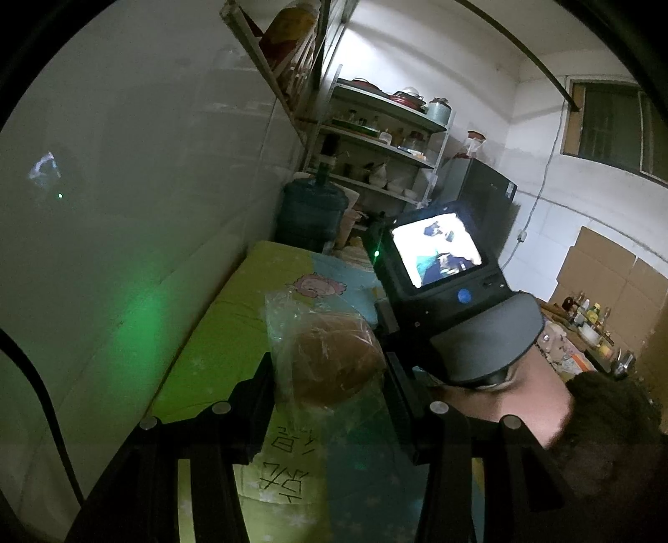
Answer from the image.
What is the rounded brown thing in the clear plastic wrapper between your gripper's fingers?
It looks like a packaged bread bun.
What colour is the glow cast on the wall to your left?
The glow on the wall is green.
The spot at pixel 265,143 farther than the pale wall near 125,167 by? Give it in inches. Return JSON.
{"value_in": 10.8}
Distance of the spot at pixel 294,294 from the lens? Give it in inches. Return JSON.
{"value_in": 13.1}
Tell me if the spot at pixel 210,264 is beyond 7.4 inches from the camera. Return JSON.
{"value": true}
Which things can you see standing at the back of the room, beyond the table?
Shelving rack, large water bottle, dark fridge-like appliance
Estimate the true distance between the pale wall near 125,167 and the spot at pixel 316,116. Give it in inches. Return JSON.
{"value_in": 82.2}
